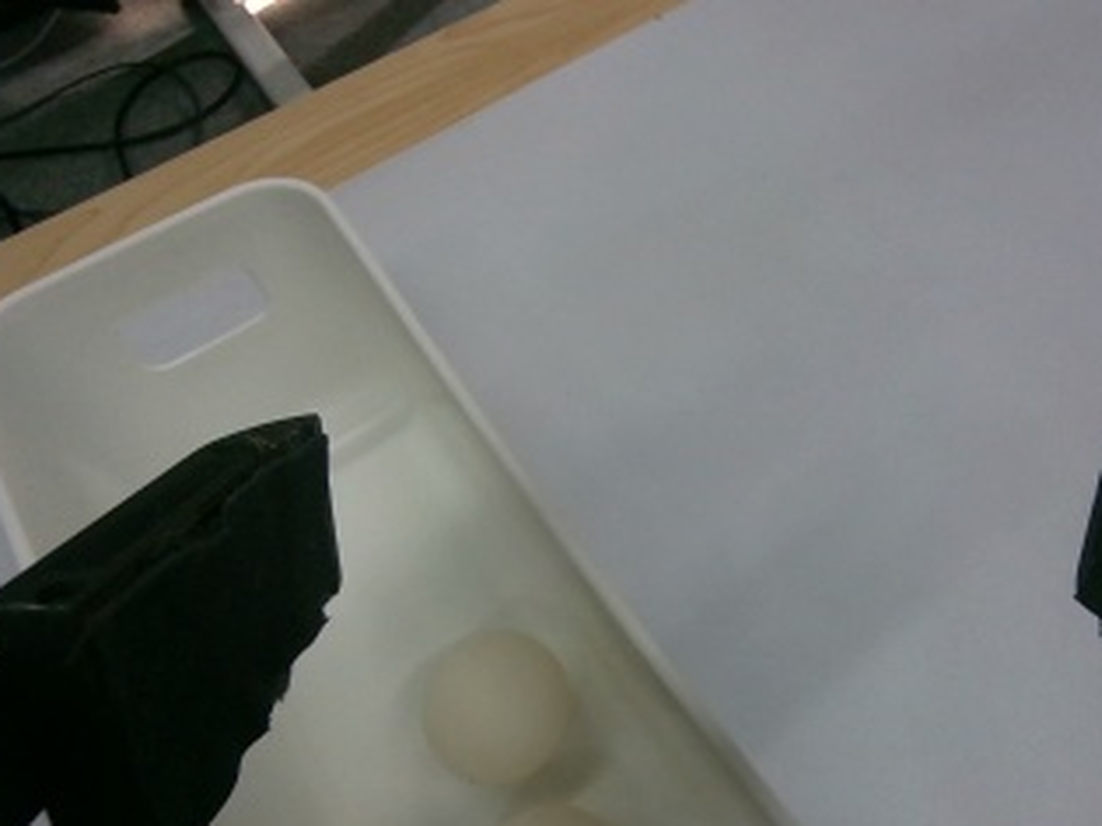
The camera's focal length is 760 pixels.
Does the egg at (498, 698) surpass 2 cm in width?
yep

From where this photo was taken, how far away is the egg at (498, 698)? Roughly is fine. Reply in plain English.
From the look of it, the egg at (498, 698) is 22 cm from the camera.

